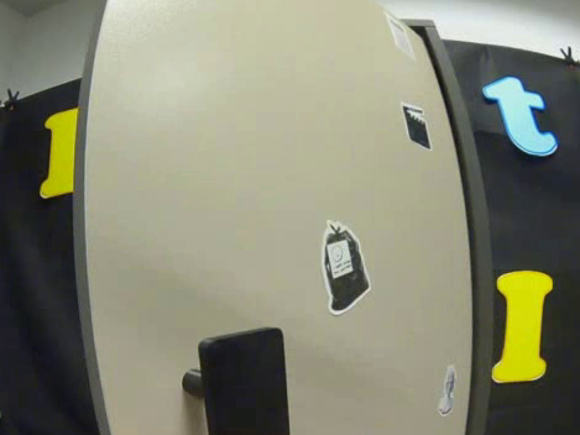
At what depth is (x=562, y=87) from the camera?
87.8 centimetres

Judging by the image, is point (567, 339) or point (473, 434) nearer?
point (473, 434)

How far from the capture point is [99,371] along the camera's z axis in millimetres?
106

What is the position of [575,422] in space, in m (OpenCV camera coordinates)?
(0.761, 0.529, 0.721)

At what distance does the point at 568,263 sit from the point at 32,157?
4.462 ft

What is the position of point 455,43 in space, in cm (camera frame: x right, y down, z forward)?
(43.5, -56.6, 93.2)

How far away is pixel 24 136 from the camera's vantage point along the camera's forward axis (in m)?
0.933

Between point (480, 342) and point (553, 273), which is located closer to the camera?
point (480, 342)

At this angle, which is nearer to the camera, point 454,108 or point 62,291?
point 454,108

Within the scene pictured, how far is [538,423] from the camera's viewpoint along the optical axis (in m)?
0.740

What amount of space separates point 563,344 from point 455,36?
0.945 meters

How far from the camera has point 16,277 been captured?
82.3 cm

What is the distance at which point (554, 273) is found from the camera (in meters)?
0.804

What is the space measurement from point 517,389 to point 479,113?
2.491 feet

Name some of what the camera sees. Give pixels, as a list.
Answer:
- pale cabinet door (268, 200)

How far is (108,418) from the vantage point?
0.336 feet

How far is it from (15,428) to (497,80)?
1.594 meters

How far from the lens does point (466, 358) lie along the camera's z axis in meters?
0.323
